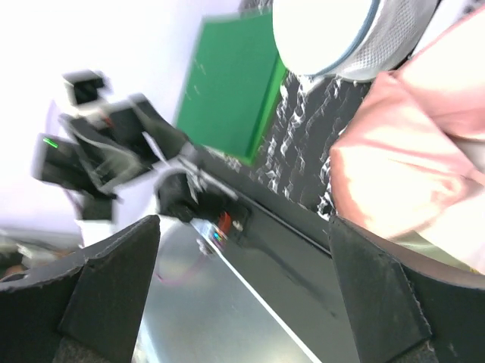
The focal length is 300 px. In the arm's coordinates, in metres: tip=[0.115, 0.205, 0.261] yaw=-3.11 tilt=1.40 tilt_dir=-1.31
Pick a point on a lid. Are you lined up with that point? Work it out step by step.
Lid: at (317, 32)
Where the gripper would land if it went straight down: (449, 264)
Offset right in the image ≈ -0.028 m
Offset up in the image ≈ 0.260 m
Image right, in the arm's axes = (cos(yaw), sin(yaw)) = (cos(-3.11), sin(-3.11)) = (-1.000, -0.032)
Image up, in the arm's axes = (-sin(yaw), cos(yaw)) = (0.032, -1.000)
Move = offset right × image right + offset up × image up = -0.028 × (-1.000, -0.032) + 0.260 × (0.032, -1.000) = (0.036, -0.259) m
Goal = tip + move = (0.115, 0.205) + (0.036, -0.259) = (0.151, -0.054) m
Distance to move = √(0.036² + (-0.259)²) = 0.261 m
Lined up (within 0.02 m)? 0.261 ≥ 0.02, so no
